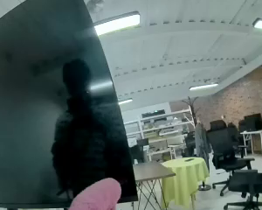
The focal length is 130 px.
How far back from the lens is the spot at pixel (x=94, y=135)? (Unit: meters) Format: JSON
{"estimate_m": 0.253}
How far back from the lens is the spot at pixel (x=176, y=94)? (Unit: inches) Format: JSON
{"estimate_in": 198.0}
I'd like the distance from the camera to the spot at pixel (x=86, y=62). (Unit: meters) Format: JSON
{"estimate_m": 0.293}
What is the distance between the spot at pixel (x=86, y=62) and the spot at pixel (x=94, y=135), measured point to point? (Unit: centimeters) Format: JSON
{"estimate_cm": 16.2}
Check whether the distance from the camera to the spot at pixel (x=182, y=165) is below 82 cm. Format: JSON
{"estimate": false}
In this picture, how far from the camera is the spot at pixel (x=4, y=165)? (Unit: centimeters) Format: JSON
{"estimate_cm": 21.3}
